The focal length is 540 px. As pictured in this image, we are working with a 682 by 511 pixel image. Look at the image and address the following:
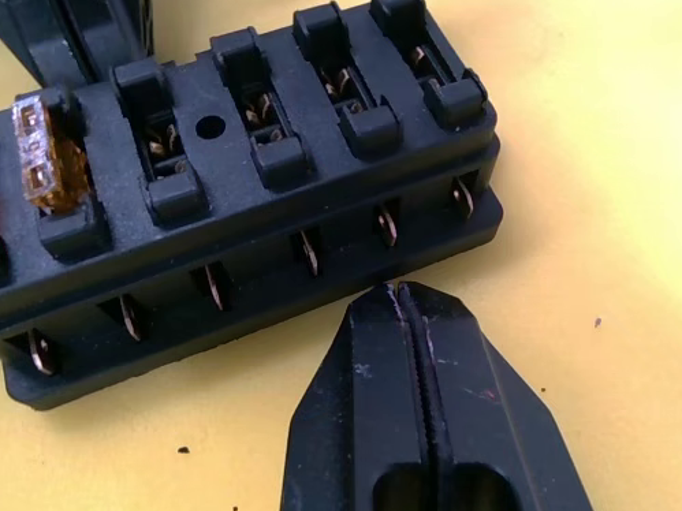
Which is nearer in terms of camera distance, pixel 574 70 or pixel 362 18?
pixel 362 18

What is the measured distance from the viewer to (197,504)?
0.09 meters

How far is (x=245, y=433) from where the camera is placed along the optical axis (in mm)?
92

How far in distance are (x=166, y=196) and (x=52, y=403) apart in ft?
0.15

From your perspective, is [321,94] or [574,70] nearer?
[321,94]

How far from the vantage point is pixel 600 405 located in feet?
0.30

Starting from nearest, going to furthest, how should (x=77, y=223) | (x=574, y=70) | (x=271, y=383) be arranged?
1. (x=77, y=223)
2. (x=271, y=383)
3. (x=574, y=70)

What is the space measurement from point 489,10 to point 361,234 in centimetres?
7.7

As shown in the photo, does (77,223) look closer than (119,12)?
Yes

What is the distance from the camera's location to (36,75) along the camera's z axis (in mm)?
102

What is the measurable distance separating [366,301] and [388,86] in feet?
0.12

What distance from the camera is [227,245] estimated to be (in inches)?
3.25

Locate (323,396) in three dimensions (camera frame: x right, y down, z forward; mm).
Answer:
(-2, 18, 69)

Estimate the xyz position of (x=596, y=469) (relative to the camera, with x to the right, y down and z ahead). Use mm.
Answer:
(42, 35, 86)

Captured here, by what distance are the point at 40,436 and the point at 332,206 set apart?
6.4 cm

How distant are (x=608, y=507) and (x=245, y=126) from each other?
8.5 centimetres

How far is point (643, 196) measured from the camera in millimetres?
109

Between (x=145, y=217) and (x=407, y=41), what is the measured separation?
0.184 feet

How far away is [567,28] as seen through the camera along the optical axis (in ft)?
0.43

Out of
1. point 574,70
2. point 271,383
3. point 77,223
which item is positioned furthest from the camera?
point 574,70

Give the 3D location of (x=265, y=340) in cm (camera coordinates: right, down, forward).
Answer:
(-1.4, 1.6, 9.9)

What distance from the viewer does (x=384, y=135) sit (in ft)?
0.27

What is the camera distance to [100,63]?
0.341 feet
